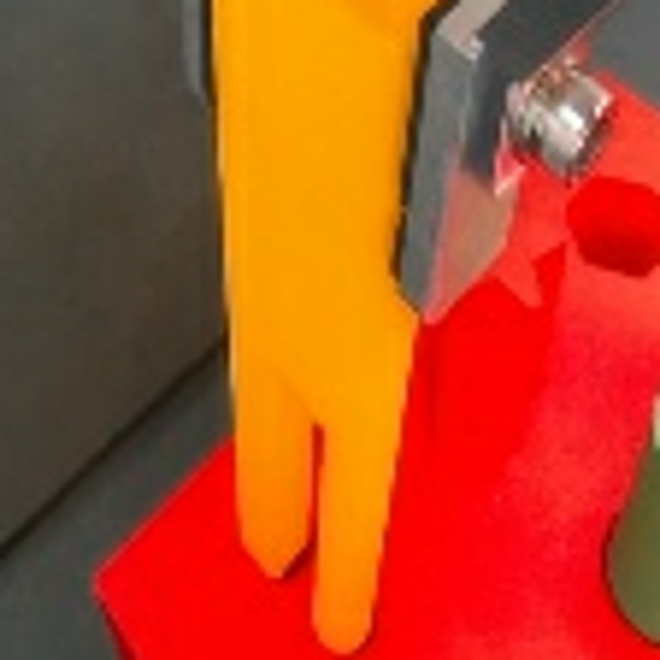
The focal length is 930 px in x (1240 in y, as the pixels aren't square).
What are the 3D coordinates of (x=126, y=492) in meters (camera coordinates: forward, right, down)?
(0.329, -0.073, 0.044)

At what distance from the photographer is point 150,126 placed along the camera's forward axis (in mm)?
332

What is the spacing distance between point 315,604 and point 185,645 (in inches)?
1.55

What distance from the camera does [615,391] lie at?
28.4 cm

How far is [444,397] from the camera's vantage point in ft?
0.861

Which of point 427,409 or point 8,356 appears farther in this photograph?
point 8,356

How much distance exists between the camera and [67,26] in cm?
31.6

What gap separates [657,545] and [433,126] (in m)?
0.140

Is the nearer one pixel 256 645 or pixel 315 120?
pixel 315 120

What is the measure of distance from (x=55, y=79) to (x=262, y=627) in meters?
0.161

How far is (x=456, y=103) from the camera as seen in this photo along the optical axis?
4.39 inches

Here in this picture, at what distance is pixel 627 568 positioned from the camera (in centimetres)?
24.1

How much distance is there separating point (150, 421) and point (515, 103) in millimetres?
249

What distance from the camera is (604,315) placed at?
0.975 ft

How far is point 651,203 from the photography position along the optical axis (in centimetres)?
32.4

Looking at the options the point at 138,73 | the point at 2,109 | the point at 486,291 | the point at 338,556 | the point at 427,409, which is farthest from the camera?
the point at 138,73

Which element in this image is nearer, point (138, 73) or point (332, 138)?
point (332, 138)

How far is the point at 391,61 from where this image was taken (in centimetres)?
12.1

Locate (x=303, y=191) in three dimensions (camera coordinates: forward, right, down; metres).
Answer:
(0.150, -0.004, -0.017)

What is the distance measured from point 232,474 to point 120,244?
0.091m

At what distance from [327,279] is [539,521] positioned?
5.08 inches

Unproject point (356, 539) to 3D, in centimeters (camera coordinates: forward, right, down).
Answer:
(20.3, 0.6, 3.4)

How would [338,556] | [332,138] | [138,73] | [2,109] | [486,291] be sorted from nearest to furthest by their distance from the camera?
[332,138], [338,556], [486,291], [2,109], [138,73]
